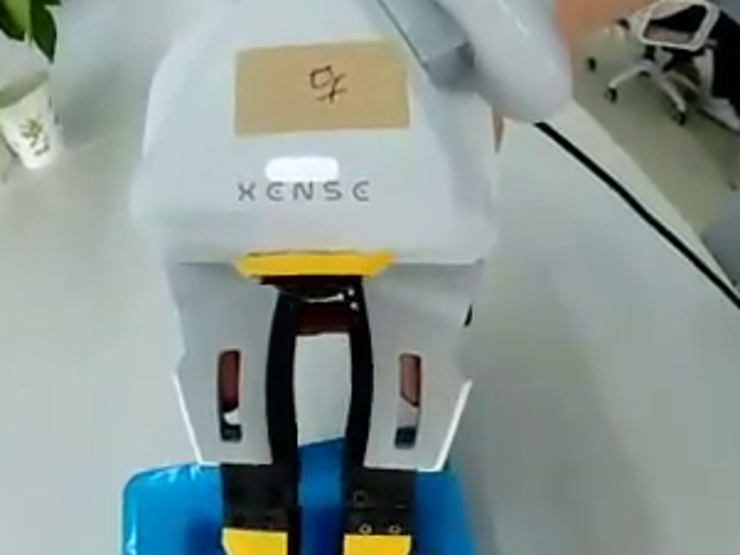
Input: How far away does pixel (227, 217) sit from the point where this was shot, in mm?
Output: 74mm.
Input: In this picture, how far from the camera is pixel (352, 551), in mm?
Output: 140mm.
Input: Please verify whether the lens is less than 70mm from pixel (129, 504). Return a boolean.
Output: False
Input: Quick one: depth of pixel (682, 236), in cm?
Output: 33.3cm.
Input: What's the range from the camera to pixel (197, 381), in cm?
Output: 14.1cm.
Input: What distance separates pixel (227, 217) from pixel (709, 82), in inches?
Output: 101.3in.
